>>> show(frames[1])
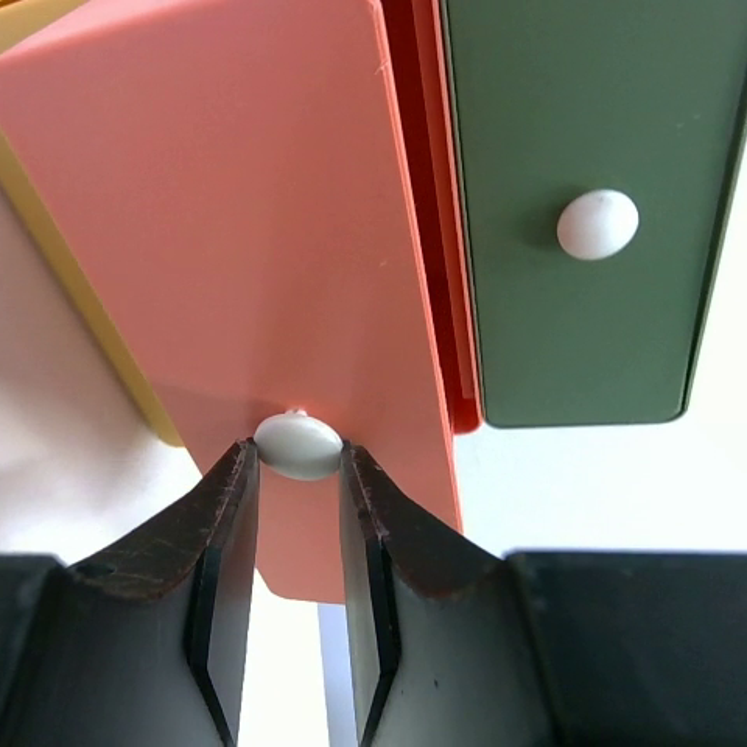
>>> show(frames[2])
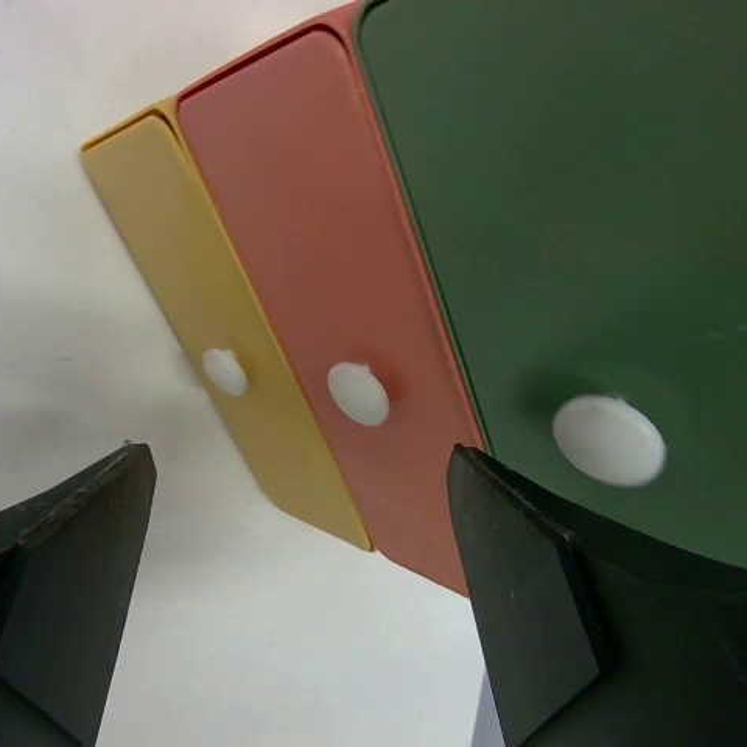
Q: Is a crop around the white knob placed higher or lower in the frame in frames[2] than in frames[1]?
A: Lower
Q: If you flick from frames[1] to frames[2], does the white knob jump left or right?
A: Left
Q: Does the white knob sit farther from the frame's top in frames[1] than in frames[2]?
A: No
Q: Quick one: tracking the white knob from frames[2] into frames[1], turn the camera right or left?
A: Right
